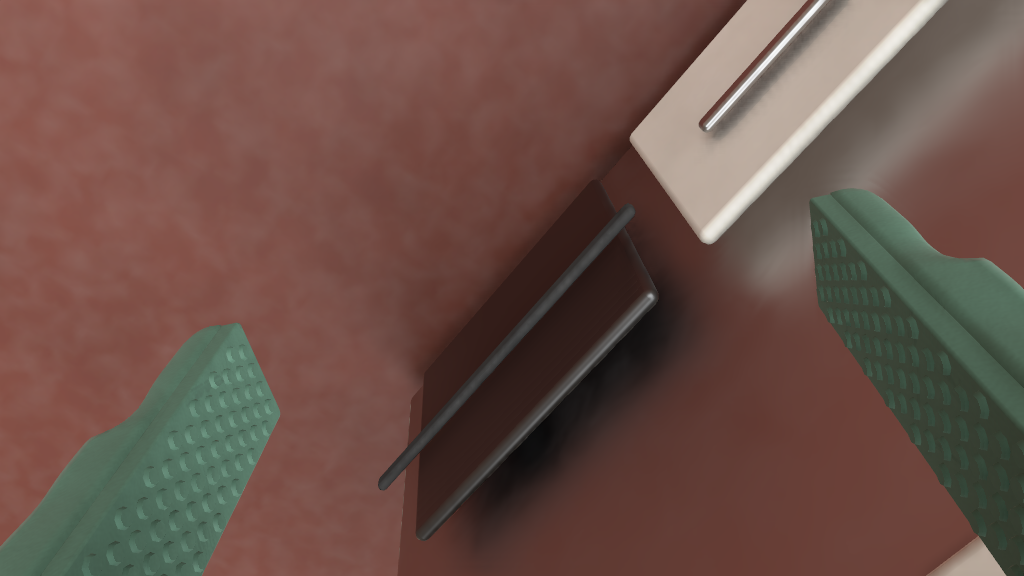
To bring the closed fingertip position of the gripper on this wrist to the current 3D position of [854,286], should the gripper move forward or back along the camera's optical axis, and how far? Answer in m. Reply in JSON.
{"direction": "back", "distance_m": 0.027}

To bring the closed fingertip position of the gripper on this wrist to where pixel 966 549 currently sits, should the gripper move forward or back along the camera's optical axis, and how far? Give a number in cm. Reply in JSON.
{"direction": "forward", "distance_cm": 20.7}

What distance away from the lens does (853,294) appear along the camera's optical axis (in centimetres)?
11.9

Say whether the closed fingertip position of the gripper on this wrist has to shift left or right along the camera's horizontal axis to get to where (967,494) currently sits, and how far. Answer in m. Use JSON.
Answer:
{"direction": "right", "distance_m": 0.051}

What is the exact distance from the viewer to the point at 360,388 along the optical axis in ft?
4.17

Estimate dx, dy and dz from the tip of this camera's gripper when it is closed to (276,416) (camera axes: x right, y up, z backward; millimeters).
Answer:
(-49, -20, -9)

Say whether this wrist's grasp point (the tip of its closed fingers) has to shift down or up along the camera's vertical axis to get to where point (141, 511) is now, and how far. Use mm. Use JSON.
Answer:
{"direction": "down", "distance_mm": 26}

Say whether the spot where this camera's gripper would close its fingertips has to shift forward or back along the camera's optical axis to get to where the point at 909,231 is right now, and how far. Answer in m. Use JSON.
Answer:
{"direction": "back", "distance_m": 0.030}

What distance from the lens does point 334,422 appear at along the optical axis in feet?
4.25

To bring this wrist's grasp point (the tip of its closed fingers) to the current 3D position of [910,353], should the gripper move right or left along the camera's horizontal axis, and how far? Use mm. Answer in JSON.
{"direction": "right", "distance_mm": 48}

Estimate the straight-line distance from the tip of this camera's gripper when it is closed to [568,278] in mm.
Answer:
682

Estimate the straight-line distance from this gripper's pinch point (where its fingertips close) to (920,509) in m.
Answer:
0.37

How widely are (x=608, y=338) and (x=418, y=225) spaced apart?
494mm

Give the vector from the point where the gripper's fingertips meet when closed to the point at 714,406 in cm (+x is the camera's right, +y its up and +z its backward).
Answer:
(15.6, -8.8, -47.0)

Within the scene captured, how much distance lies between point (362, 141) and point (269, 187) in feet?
0.49

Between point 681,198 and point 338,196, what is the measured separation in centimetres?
54.8

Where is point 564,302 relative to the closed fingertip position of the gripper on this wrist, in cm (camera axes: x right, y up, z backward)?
(5.4, -1.1, -70.2)

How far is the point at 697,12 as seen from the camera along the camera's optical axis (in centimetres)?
104.1

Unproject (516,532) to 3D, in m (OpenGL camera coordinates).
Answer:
(0.004, -0.233, -0.751)

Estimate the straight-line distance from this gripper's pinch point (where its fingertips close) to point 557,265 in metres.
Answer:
0.78
